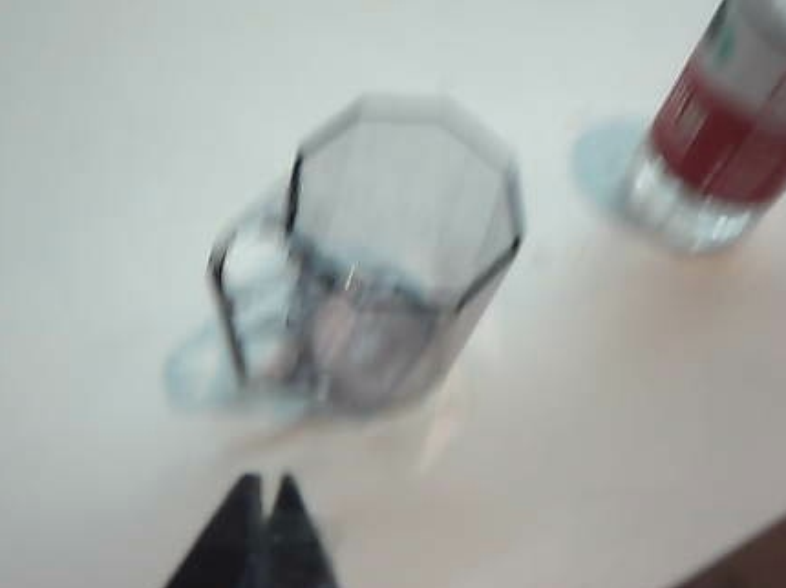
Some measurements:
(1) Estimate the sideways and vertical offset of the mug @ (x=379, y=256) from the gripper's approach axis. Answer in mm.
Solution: Right: 21 mm / down: 135 mm
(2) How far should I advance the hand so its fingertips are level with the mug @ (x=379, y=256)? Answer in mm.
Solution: Roughly 246 mm
